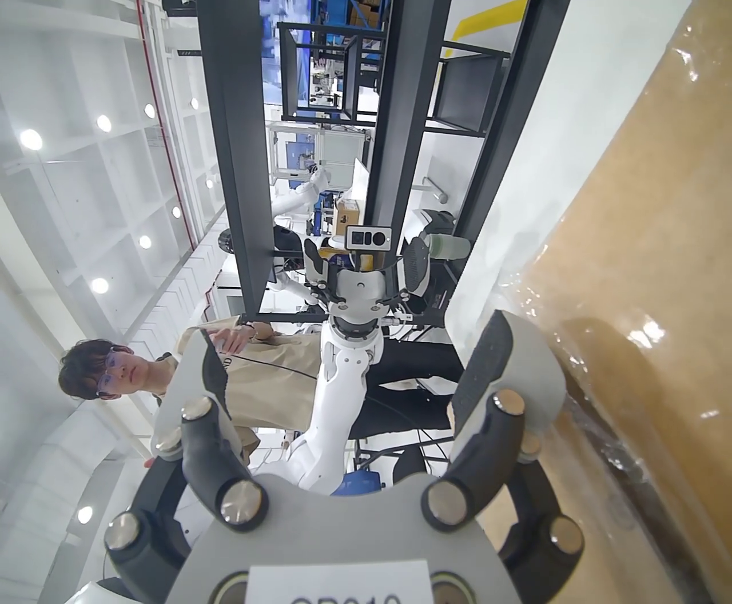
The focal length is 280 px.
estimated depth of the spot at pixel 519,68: 27 in
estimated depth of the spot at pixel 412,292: 11 in
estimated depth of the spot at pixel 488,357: 3 in
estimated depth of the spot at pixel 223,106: 17 in
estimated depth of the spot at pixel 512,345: 3 in
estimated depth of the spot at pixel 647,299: 3 in
